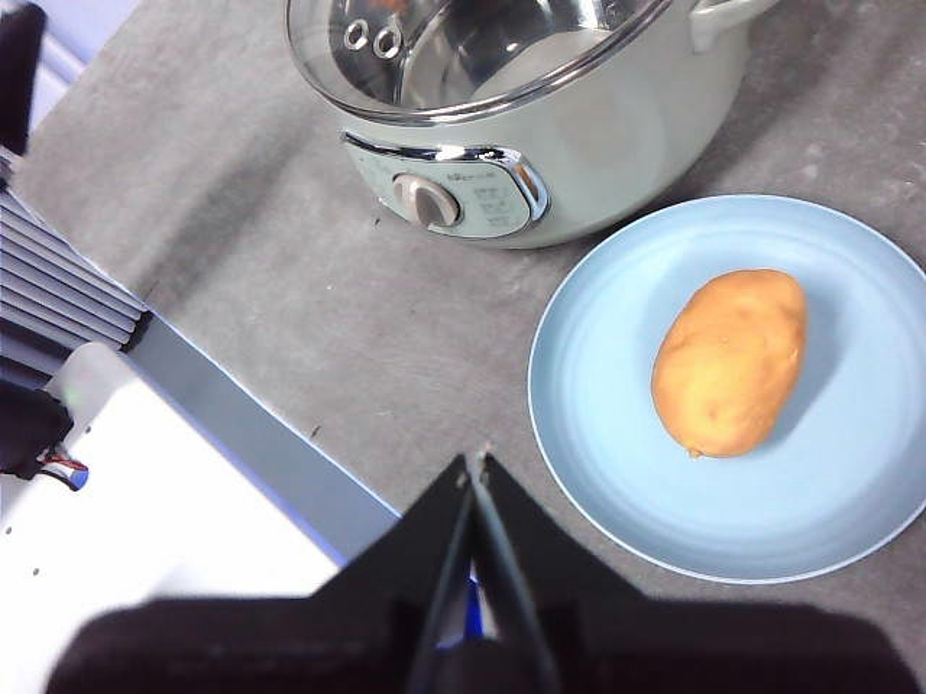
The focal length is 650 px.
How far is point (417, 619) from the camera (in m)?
0.071
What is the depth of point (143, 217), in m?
0.578
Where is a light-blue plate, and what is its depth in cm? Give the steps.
Pixel: (792, 509)
Edge pixels: (727, 197), (727, 580)
Size in pixels = 580 - 197 = 383 px
Actual size ~ 19.8 cm
Depth = focal length * actual size / size in pixels = 650 * 19.8 / 383 = 33.6 cm
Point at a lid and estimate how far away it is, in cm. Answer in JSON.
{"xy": [397, 61], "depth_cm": 42.7}
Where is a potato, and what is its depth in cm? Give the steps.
Pixel: (731, 353)
Edge pixels: (685, 447), (776, 271)
Size in pixels = sqrt((776 - 685)**2 + (447 - 271)**2) = 198 px
Actual size ~ 9.2 cm
Depth = focal length * actual size / size in pixels = 650 * 9.2 / 198 = 30.2 cm
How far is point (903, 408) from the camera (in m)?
0.305
